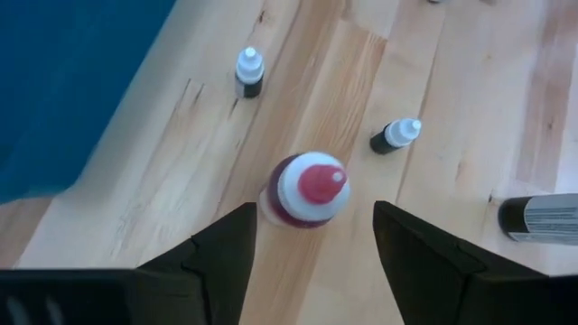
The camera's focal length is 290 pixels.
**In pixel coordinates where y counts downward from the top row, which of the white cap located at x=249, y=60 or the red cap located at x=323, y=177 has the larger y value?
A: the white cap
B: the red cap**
B

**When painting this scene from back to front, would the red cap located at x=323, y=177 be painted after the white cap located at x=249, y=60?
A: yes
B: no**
A

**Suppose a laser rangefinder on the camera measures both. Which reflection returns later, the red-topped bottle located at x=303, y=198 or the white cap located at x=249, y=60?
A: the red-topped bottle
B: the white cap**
B

